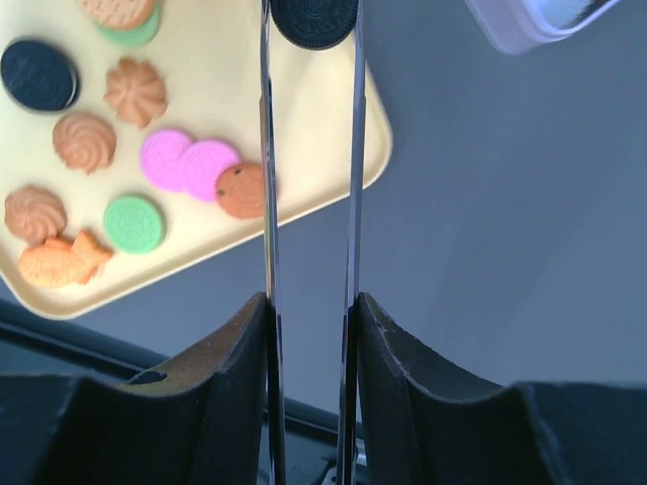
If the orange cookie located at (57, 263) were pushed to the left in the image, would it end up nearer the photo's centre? no
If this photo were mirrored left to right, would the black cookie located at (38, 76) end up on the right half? yes
